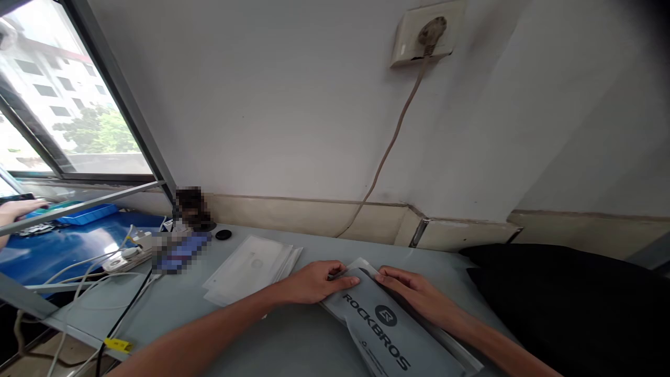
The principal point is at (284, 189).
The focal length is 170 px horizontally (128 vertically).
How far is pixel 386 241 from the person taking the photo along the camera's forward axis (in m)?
0.558

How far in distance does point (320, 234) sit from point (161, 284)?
463 mm

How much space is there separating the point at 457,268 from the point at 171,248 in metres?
0.681

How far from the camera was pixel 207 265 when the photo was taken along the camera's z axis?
0.465 metres

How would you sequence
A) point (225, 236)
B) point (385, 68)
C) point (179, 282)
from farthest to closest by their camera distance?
point (225, 236)
point (179, 282)
point (385, 68)

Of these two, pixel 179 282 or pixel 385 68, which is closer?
pixel 385 68

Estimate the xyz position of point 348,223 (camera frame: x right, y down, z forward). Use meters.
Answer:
(0.211, 0.149, 0.544)

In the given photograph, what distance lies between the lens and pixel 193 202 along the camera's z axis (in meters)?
0.564

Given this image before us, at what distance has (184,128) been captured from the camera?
526 mm

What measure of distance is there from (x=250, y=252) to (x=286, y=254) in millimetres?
97

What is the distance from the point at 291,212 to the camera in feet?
1.916

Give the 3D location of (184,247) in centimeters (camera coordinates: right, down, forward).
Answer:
(-26.9, 20.9, 44.9)

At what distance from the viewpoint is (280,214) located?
1.960 feet

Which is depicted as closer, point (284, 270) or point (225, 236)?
point (284, 270)

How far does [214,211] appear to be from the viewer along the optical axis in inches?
27.15

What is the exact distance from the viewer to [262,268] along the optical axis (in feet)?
1.296

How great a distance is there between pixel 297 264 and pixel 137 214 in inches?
35.78

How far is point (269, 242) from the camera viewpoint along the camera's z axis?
19.02 inches

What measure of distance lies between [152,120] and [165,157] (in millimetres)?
146

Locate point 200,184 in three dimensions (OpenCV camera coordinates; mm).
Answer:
(-302, -25, 600)

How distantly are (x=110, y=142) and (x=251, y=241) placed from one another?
7.948 m

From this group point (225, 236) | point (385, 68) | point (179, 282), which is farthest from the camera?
point (225, 236)
